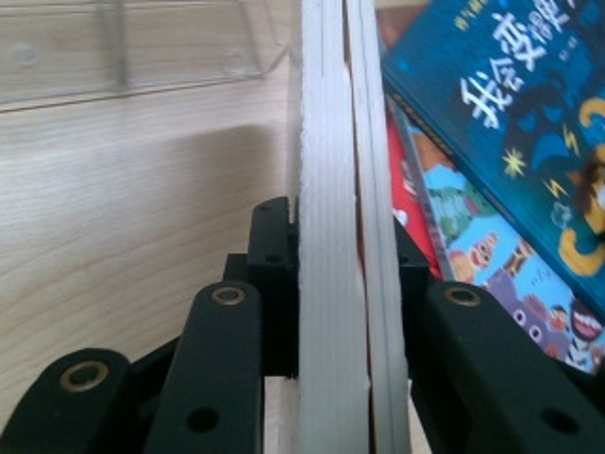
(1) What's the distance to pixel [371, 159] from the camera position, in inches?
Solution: approximately 3.4 inches
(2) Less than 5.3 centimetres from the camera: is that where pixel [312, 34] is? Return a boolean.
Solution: false
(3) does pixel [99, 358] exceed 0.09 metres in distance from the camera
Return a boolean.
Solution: false
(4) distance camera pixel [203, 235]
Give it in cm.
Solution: approximately 20.7 centimetres
